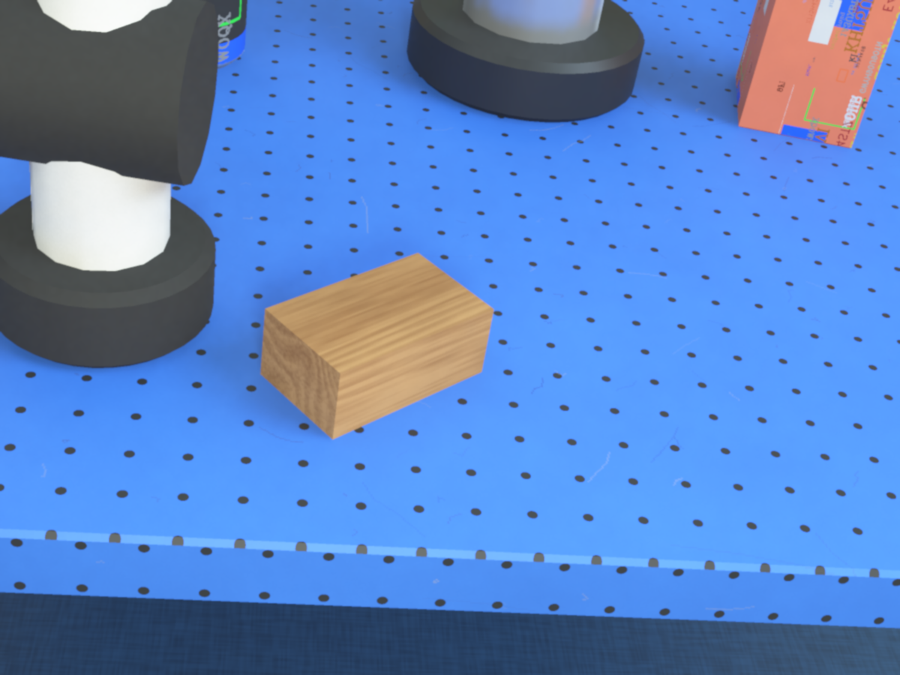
The physical length of the block @ <374, 343> comes to roughly 3.4 inches.
Edge to edge, the block @ <374, 343> spans 2.2 inches.
